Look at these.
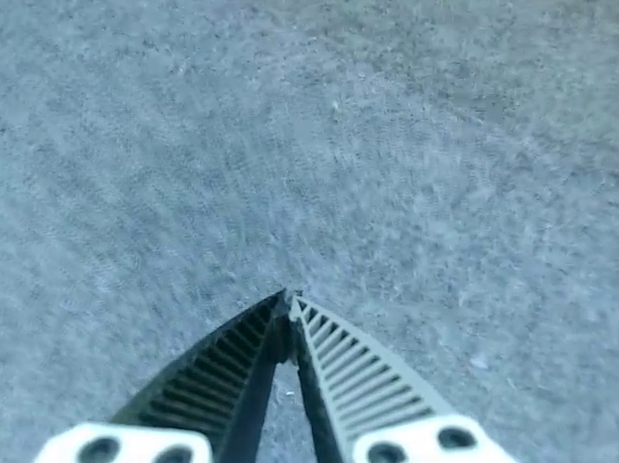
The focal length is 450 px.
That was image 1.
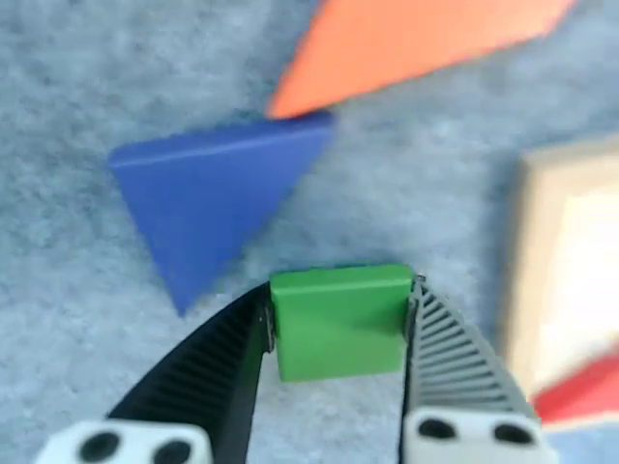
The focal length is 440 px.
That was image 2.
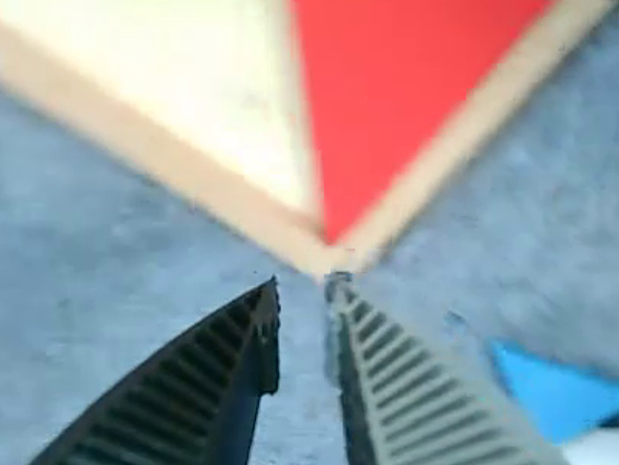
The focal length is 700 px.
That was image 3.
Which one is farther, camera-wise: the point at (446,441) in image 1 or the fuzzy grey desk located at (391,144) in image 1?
It's the fuzzy grey desk located at (391,144) in image 1.
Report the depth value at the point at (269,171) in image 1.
It's 8.5in away.
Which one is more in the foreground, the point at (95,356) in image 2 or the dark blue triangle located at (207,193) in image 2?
Closer: the dark blue triangle located at (207,193) in image 2
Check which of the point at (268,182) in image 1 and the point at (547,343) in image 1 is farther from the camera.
The more distant is the point at (268,182) in image 1.
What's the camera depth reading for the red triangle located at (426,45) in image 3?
5.7in.
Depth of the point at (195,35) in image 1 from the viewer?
Around 9.5in.
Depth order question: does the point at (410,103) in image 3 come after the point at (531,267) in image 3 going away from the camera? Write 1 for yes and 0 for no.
0
